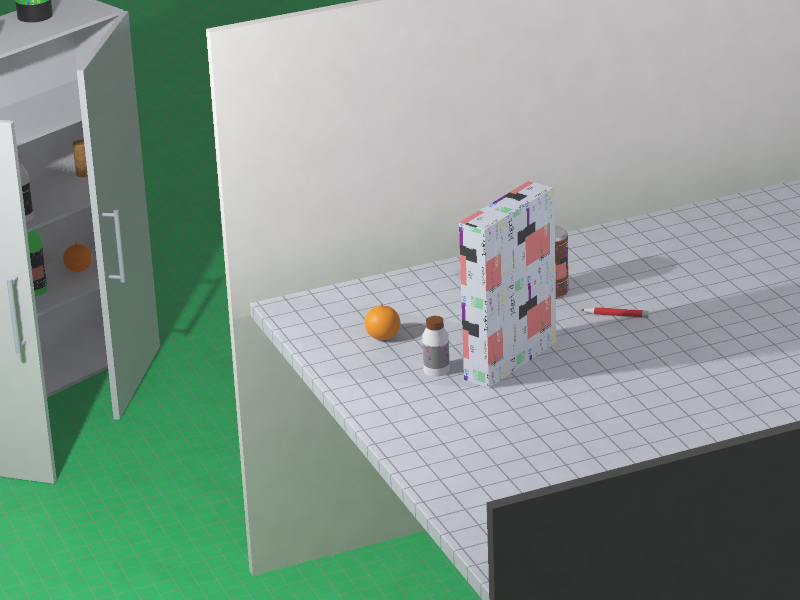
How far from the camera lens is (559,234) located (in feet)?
15.064

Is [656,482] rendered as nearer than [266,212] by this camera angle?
Yes

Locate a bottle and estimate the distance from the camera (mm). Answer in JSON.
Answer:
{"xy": [435, 347], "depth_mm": 4369}

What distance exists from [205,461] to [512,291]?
1.298 metres

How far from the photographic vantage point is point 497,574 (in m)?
3.740

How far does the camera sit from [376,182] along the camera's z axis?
476.4 centimetres

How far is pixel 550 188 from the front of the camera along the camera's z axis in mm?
4345

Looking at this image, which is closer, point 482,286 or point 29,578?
point 482,286

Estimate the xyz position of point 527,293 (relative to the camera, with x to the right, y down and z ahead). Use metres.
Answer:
(0.218, -0.011, 4.368)

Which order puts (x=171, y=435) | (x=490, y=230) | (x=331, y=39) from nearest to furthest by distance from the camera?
(x=490, y=230)
(x=331, y=39)
(x=171, y=435)

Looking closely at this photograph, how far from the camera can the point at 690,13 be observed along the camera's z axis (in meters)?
4.882

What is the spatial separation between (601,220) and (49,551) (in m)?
1.288

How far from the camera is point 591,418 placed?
424.8 cm

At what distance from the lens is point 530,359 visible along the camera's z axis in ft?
14.541

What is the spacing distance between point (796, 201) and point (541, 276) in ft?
2.582

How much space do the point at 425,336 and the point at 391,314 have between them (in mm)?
140

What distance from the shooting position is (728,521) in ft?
12.709

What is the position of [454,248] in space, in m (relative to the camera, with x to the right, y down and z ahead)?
(0.104, -0.099, 4.893)
